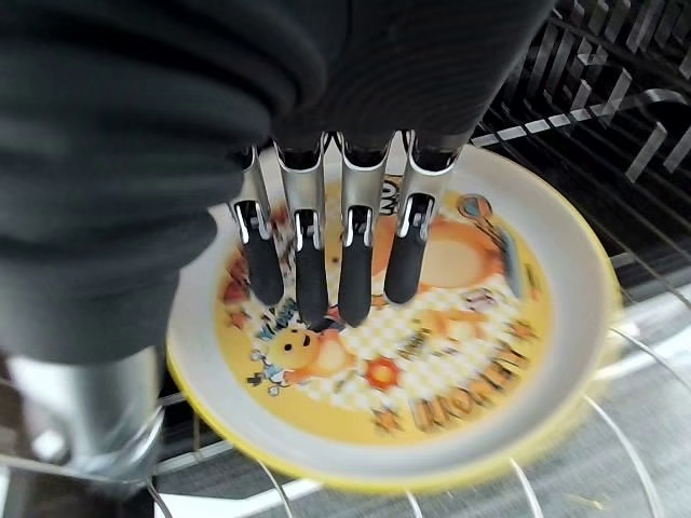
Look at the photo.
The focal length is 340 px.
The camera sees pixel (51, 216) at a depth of 5.1 cm.
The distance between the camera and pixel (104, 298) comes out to 6.3 cm.
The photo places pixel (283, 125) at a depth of 8.1 cm.
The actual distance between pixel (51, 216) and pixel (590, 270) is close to 20.9 cm.
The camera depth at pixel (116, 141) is 4.6 cm.
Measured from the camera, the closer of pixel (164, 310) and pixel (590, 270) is pixel (164, 310).
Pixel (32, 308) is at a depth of 6.6 cm.
